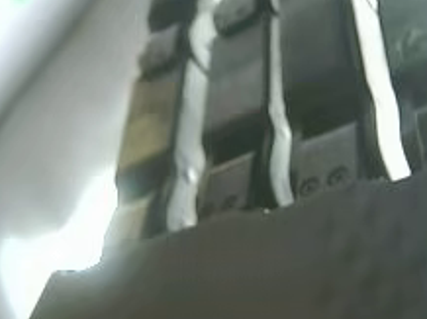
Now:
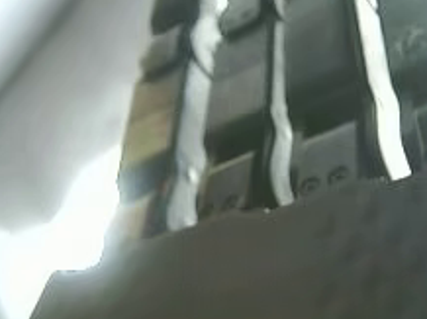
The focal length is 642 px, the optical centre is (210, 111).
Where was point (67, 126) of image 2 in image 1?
[79, 133]
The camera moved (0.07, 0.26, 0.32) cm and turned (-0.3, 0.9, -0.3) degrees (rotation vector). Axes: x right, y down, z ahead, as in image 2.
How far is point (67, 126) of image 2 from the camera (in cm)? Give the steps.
In image 1: (79, 133)
Lens distortion: small
Corrected for the turn = (79, 133) rotated by (0.3, -0.9, 0.3) degrees = (68, 129)
Parallax in y = 129 - 126 = 3 px, too small to triangulate
Estimated depth ≈ 54.1 cm
